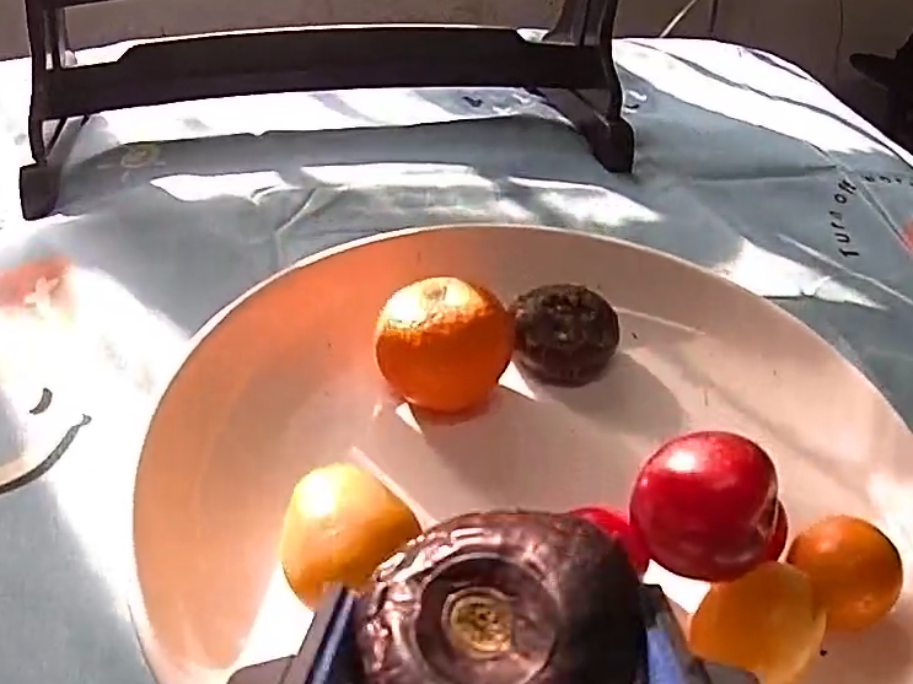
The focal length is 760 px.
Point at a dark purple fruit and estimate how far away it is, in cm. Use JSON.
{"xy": [498, 672], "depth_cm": 10.0}
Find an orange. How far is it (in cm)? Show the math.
Position in the image: (441, 344)
Edges: (376, 322), (506, 369)
Size in the image = sqrt((506 - 376)^2 + (369 - 322)^2) = 138 px
Real size: about 4.5 cm
Depth = focal length * real size / size in the image = 760 * 4.5 / 138 = 24.8 cm
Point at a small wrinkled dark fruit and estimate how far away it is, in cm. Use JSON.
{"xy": [567, 333], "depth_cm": 27.1}
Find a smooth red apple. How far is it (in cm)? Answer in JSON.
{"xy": [704, 506], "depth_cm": 17.8}
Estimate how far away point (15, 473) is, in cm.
21.8
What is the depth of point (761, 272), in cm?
36.5
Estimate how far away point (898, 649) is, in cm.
19.8
